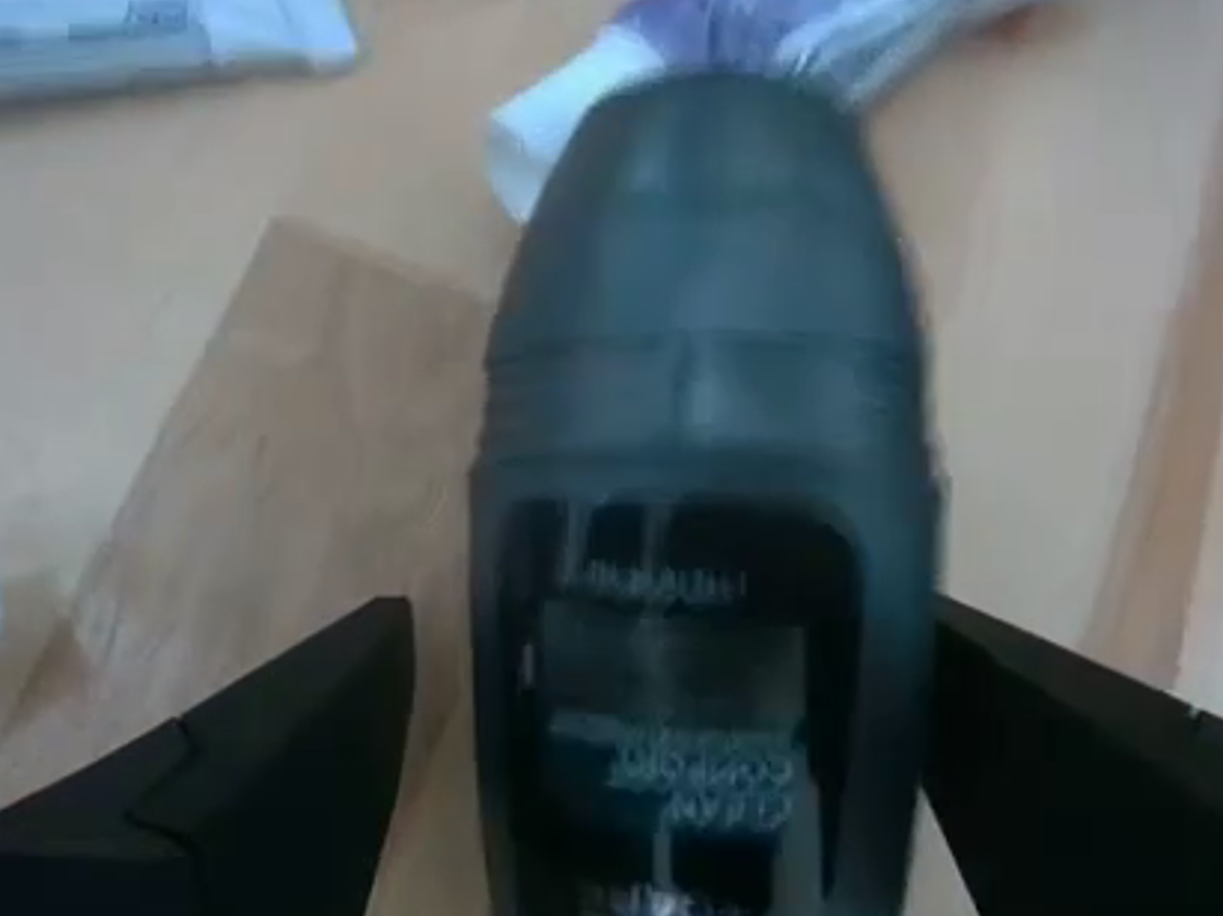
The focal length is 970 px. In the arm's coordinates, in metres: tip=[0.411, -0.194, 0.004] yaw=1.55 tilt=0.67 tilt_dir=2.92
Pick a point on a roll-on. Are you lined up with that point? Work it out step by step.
Roll-on: pixel (703, 471)
Where the gripper would land, going straight down: (663, 617)
Offset right in the image ~ -0.005 m, after correcting for the viewing angle (in raw pixels, the point is right of the landing spot)
Offset up in the image ~ 0.007 m
Image right, in the arm's axes = (cos(yaw), sin(yaw)) = (cos(1.55), sin(1.55)) = (0.021, 1.000)
Image up, in the arm's axes = (-sin(yaw), cos(yaw)) = (-1.000, 0.021)
Move = offset right * image right + offset up * image up = -0.005 * (0.021, 1.000) + 0.007 * (-1.000, 0.021) = (-0.007, -0.005) m
Goal = tip + move = (0.411, -0.194) + (-0.007, -0.005) = (0.404, -0.199) m
Length of the move = sqrt((-0.007)**2 + (-0.005)**2) = 0.009 m
Lined up (within 0.02 m)? 0.009 < 0.02, so yes
